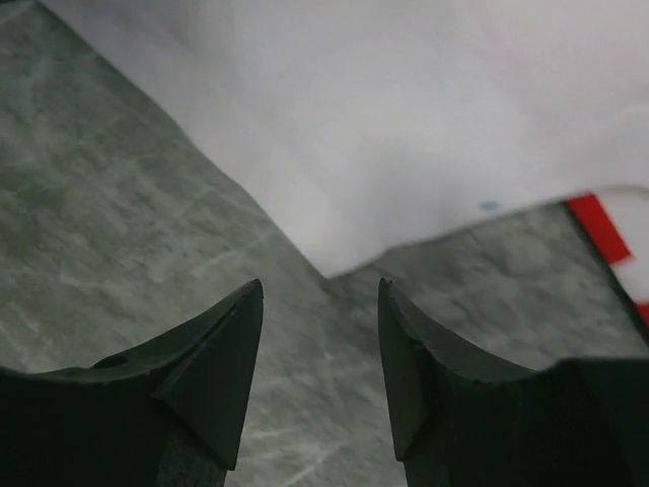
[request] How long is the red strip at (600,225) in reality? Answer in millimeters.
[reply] 30 millimeters.
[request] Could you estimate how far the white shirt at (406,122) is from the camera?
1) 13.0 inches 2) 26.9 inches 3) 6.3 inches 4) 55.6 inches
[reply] 3) 6.3 inches
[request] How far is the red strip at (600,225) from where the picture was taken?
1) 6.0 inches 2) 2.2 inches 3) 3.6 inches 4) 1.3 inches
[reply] 1) 6.0 inches
